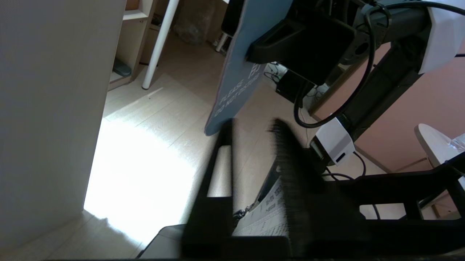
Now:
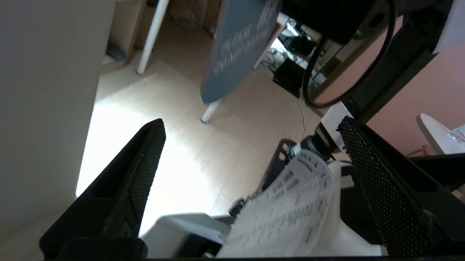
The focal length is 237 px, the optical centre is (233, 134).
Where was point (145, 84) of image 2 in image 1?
[151, 98]
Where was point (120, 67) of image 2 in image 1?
[126, 83]
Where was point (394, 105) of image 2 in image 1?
[397, 114]
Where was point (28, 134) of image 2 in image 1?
[42, 153]
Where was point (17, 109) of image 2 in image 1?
[32, 131]
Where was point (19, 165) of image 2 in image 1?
[32, 180]
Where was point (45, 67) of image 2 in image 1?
[57, 94]
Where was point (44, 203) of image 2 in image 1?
[54, 215]
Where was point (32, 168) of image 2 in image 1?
[44, 183]
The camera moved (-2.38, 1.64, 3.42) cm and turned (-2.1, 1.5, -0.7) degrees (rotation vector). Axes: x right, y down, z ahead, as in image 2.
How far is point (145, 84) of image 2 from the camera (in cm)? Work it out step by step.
Same point in image 1: (151, 98)
Lens distortion: small
With the camera's turn undone = (151, 98) rotated by (2.1, -1.5, 0.7) degrees = (144, 88)
Disparity in y = 88 - 84 = 4 px, too small to triangulate
Depth ≈ 137.0 cm
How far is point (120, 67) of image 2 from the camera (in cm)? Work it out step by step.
Same point in image 1: (126, 83)
Lens distortion: small
With the camera's turn undone = (126, 83) rotated by (2.1, -1.5, 0.7) degrees = (118, 72)
Disparity in y = 72 - 67 = 5 px, too small to triangulate
Depth ≈ 134.0 cm
